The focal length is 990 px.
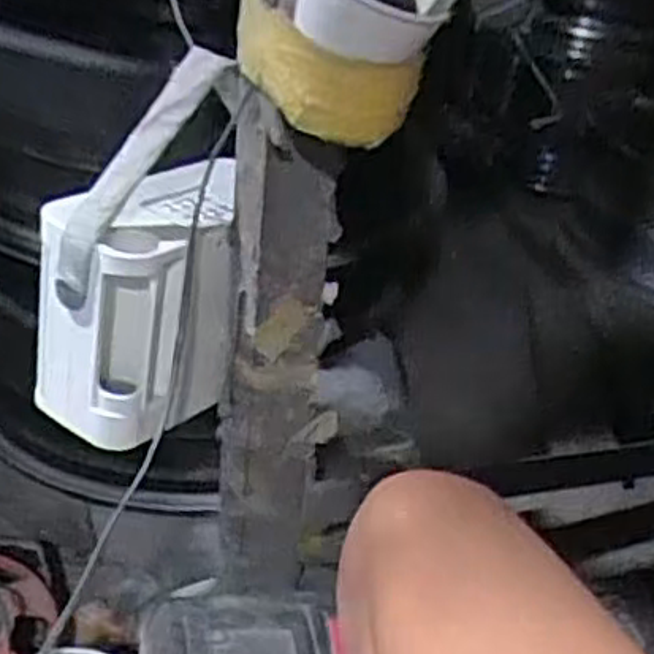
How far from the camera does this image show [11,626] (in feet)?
2.52

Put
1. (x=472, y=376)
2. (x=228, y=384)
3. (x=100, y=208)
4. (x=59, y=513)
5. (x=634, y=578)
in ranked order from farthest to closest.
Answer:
(x=472, y=376) > (x=59, y=513) > (x=634, y=578) > (x=228, y=384) > (x=100, y=208)

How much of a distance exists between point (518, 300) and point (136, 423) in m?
0.71

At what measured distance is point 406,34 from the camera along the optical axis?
50.7cm

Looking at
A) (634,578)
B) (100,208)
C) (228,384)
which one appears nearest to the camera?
(100,208)

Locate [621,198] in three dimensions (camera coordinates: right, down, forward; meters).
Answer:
(0.385, -0.167, 1.318)

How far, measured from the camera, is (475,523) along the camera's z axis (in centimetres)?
54.8

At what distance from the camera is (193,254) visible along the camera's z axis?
66.3cm

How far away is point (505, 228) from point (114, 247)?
2.689 feet

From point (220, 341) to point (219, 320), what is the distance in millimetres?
18

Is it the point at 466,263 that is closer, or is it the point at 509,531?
the point at 509,531

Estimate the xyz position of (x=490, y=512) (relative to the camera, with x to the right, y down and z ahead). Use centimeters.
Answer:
(9.3, 10.5, 56.0)

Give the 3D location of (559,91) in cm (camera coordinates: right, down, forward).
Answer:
(32.4, -32.8, 140.5)

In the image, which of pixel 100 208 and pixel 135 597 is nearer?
pixel 100 208

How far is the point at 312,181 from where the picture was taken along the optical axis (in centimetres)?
62.5

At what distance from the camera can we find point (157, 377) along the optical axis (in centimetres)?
68.6

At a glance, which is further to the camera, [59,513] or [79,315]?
[59,513]

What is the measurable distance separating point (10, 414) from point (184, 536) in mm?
240

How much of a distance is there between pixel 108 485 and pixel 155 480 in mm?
54

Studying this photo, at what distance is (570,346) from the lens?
1256mm

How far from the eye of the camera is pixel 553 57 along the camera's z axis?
4.819 feet

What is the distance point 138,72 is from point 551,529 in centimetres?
55.7

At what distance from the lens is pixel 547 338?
1.26 metres
